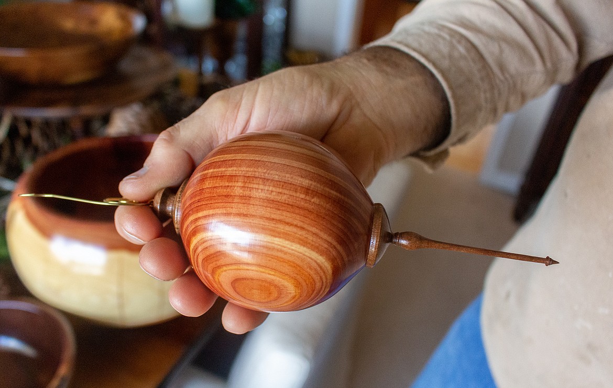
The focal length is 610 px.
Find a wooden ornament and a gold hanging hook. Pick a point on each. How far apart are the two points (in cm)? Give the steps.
Wooden ornament: at (282, 224), depth: about 27.1 cm
Gold hanging hook: at (95, 202), depth: about 30.2 cm
Difference in the image plane: about 9.4 cm
Depth difference = 30.2 - 27.1 = 3.1 cm
Total distance = sqrt(difference in the image plane^2 + depth difference^2) = sqrt(9.4^2 + 3.1^2) = 9.9 cm
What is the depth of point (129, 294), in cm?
37.6
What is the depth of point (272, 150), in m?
0.285
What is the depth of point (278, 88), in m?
0.348
